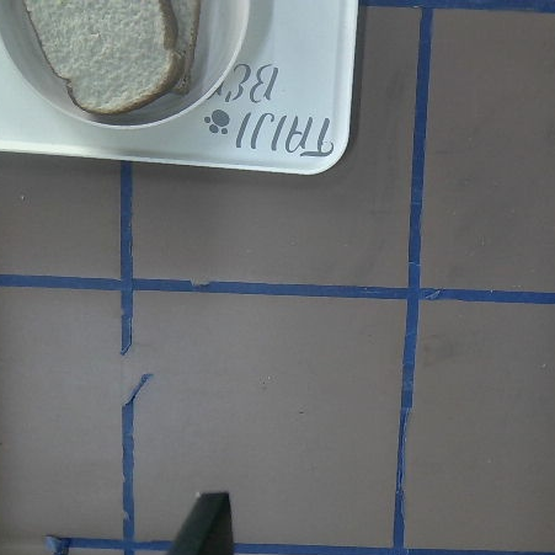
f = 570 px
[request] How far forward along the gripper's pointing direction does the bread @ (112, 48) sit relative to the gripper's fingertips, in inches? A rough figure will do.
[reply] I'd say 12 in.
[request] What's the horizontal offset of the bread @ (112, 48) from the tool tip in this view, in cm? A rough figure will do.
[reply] Just about 20 cm to the left.
